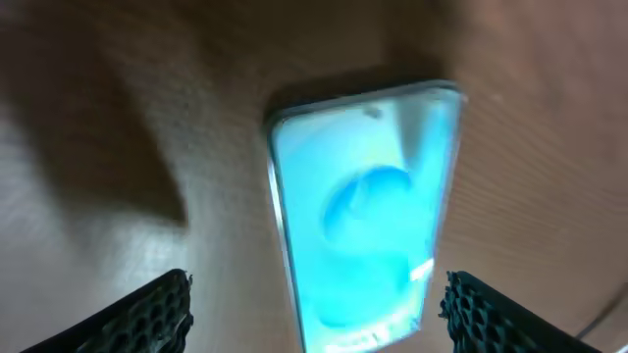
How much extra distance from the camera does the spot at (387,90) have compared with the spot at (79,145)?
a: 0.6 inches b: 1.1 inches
b
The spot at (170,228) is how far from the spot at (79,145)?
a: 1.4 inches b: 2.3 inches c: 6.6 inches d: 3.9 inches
a
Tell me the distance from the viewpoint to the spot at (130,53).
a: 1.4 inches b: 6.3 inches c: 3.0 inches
c
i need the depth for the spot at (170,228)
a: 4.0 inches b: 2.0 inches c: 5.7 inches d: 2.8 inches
a
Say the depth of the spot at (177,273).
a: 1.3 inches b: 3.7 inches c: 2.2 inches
b
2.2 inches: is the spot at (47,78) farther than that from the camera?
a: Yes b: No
a
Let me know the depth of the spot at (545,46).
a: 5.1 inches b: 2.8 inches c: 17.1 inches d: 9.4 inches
a
